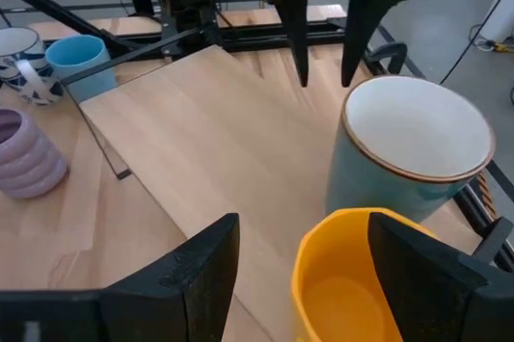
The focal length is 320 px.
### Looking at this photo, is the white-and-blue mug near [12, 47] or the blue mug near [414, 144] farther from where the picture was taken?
The more distant is the white-and-blue mug.

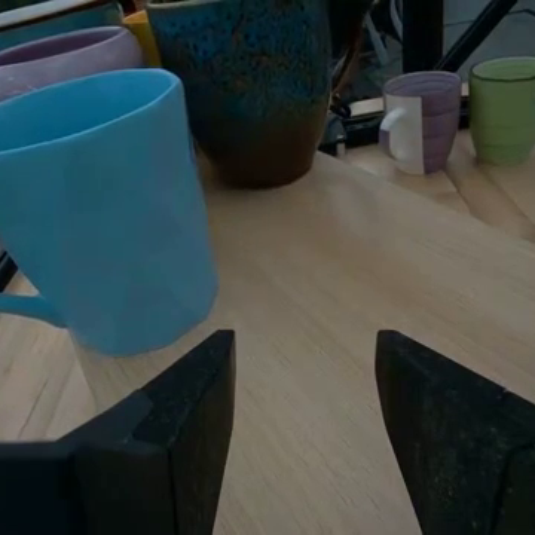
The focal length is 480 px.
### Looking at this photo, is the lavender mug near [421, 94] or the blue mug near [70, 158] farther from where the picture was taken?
The more distant is the lavender mug.

